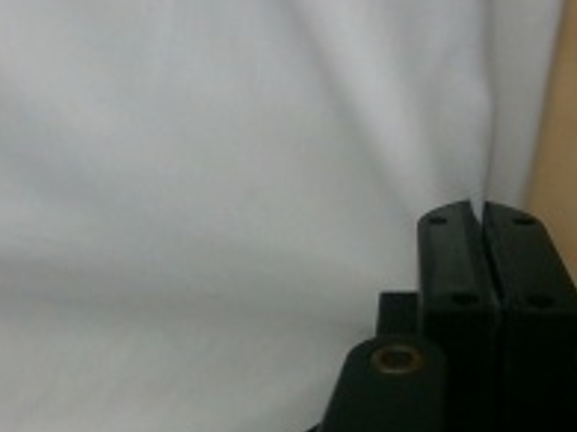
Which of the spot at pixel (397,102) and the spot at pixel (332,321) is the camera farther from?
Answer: spot at pixel (397,102)
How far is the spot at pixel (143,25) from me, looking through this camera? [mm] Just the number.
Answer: 180
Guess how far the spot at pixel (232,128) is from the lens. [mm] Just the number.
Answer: 161
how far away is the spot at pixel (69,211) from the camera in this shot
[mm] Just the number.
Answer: 153
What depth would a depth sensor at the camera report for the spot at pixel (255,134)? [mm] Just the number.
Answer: 158
